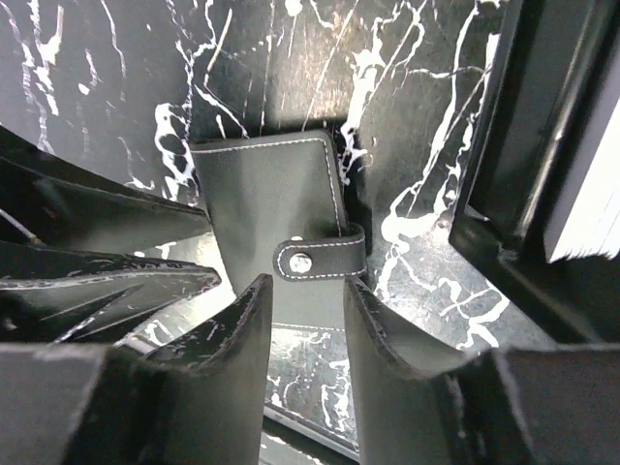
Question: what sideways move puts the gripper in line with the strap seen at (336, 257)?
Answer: Right 1.2 centimetres

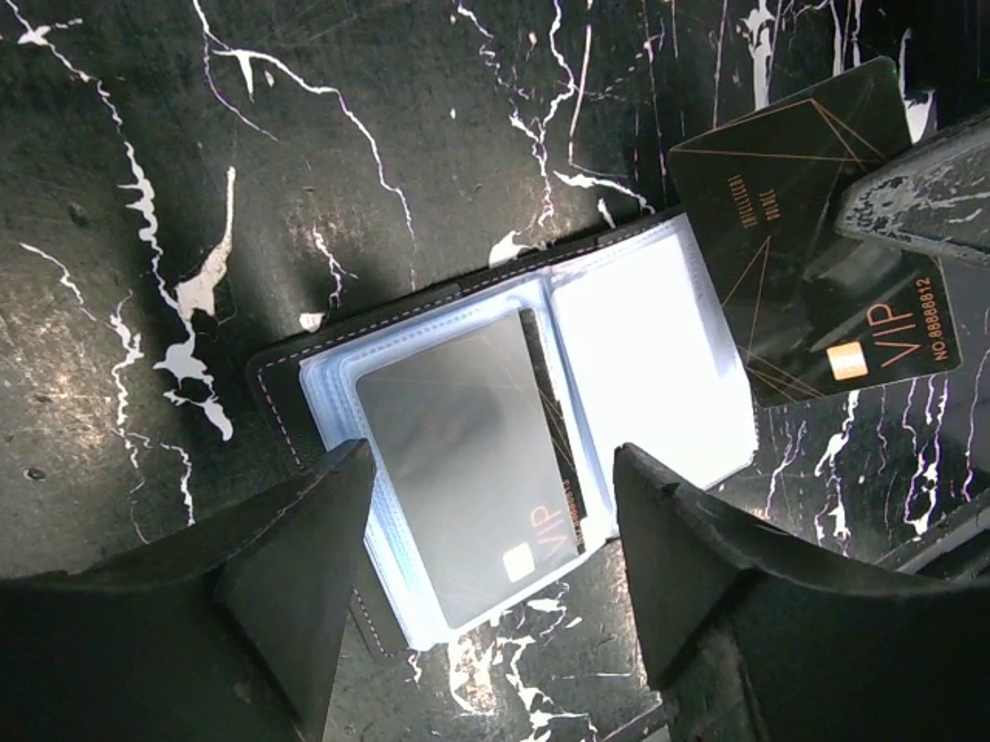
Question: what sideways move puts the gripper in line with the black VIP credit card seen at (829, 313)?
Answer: Right 9.4 centimetres

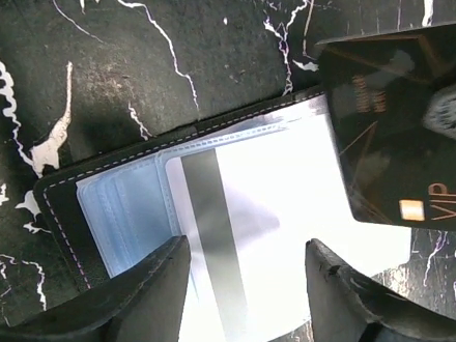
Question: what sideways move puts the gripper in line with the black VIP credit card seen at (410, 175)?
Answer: Right 6.3 centimetres

